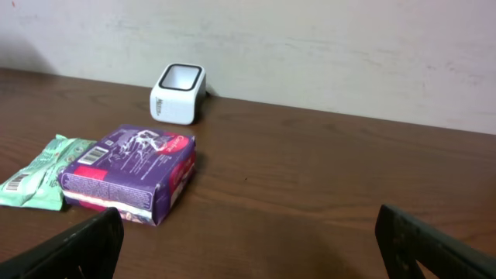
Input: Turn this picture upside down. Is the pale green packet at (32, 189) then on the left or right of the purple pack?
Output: right
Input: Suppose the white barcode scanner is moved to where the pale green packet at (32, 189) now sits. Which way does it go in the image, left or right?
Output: left
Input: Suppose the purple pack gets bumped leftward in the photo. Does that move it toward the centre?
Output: no
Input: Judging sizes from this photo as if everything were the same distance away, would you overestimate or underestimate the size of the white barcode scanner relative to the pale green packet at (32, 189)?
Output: underestimate
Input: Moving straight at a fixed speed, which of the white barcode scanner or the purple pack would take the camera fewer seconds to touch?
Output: the purple pack
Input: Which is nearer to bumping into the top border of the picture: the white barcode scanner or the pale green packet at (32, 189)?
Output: the white barcode scanner
